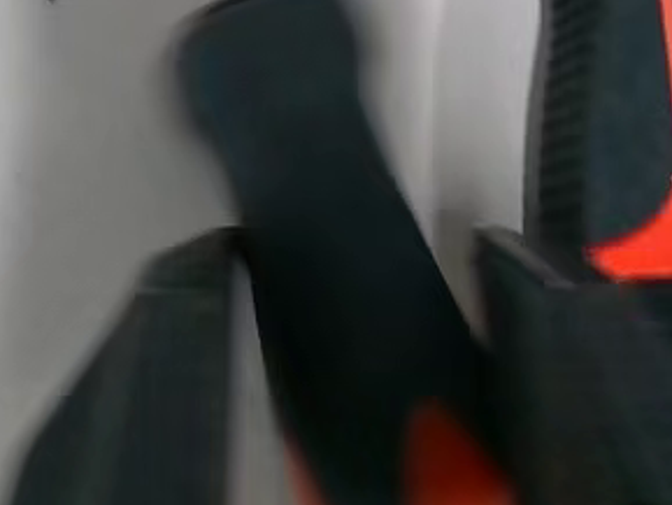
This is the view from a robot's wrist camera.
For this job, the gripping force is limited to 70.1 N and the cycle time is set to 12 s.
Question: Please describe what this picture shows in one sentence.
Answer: A blurred close-up shows a black and orange-red object between two dark gripper fingers, with another object of similar colours at the upper right and a pale grey background.

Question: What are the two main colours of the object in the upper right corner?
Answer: Black and orange-red

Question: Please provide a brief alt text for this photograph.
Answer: Dark gripper fingers on either side of a blurred black and orange-red object.

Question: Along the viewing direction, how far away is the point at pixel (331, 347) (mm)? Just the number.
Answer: 91

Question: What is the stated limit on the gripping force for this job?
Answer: 70.1 N

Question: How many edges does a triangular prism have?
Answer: Nine edges

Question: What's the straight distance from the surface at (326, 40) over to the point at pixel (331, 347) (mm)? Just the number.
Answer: 32

